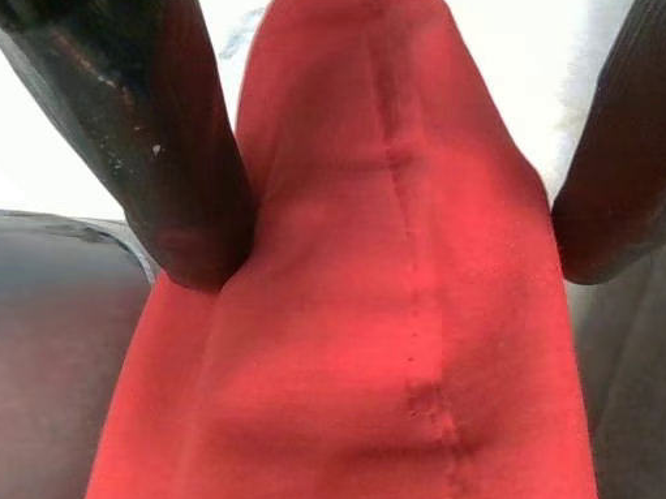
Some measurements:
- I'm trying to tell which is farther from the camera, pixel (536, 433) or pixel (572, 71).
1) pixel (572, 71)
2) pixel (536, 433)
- 1) pixel (572, 71)
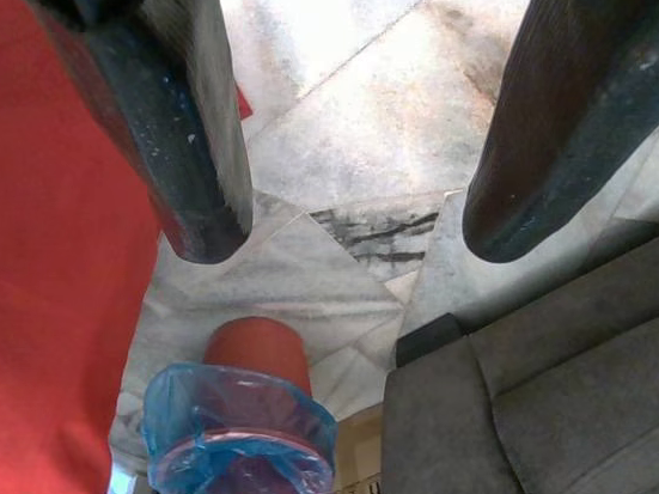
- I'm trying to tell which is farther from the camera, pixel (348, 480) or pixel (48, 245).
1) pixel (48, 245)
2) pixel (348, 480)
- 2) pixel (348, 480)
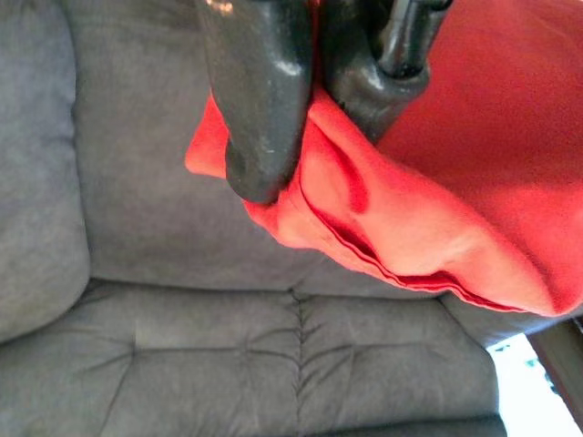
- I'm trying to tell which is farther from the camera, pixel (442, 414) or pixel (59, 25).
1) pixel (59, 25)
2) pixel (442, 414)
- 2) pixel (442, 414)
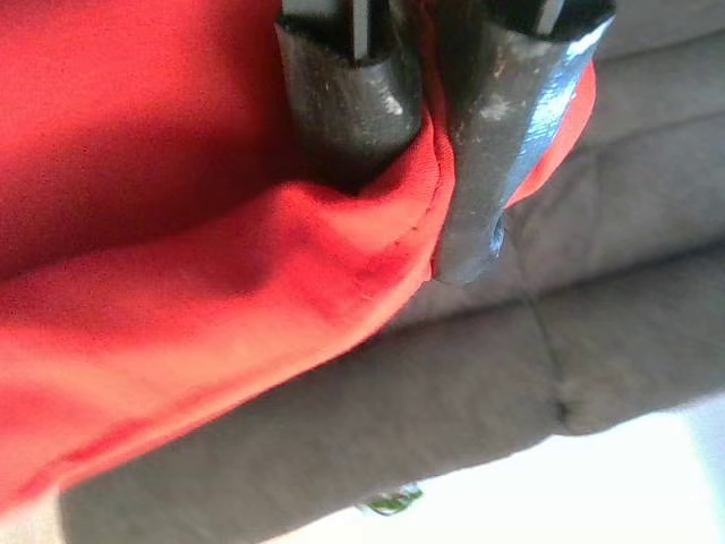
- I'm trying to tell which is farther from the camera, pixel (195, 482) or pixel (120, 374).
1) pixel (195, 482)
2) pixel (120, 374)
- 1) pixel (195, 482)
